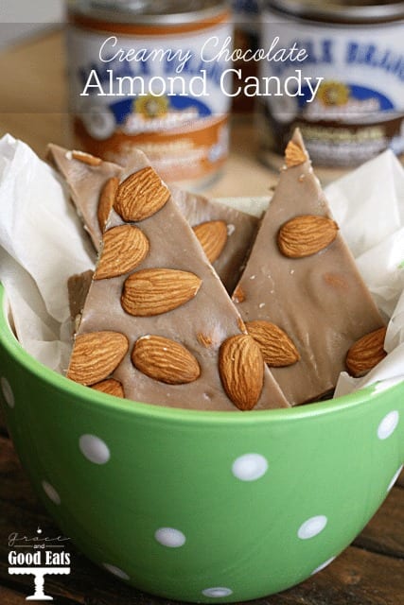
camera to the whole almond at (241, 371) distance pls
I need it in cm. Tell me briefly.
Answer: Seen from the camera, the whole almond at (241, 371) lies at a depth of 43 centimetres.
Before I go further, how long is the whole almond at (241, 371)? I need it in cm. Tell me briefly.
Answer: In real life, the whole almond at (241, 371) is about 2 centimetres long.
Is the whole almond at (241, 371)'s width under 3.3 centimetres? Return a boolean.
Answer: True
